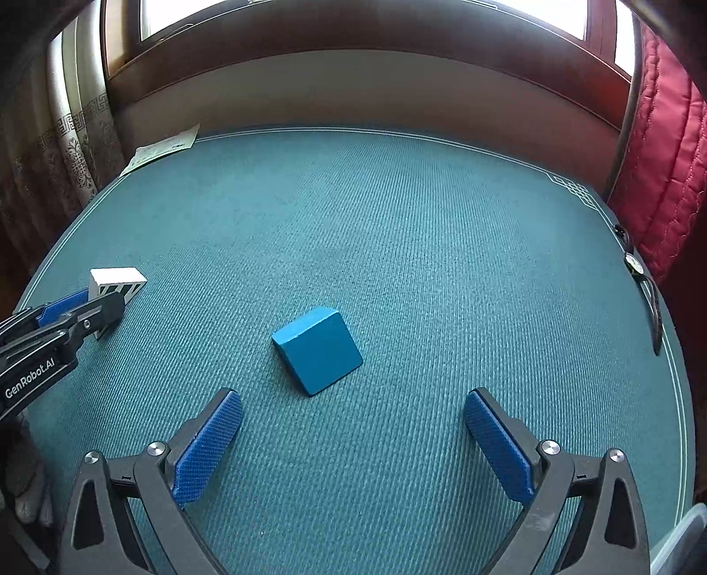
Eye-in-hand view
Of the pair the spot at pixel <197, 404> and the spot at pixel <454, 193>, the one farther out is the spot at pixel <454, 193>.
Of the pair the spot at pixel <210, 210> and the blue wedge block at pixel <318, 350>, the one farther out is the spot at pixel <210, 210>.
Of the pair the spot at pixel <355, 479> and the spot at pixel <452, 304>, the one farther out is the spot at pixel <452, 304>.
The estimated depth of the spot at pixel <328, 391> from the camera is one hundred seventeen millimetres.
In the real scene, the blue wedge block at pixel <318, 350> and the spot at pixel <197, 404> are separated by sixty-seven millimetres, point to point.
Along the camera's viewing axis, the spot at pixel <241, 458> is ninety-seven millimetres out.
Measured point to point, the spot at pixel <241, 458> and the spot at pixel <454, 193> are two hundred forty-four millimetres apart.
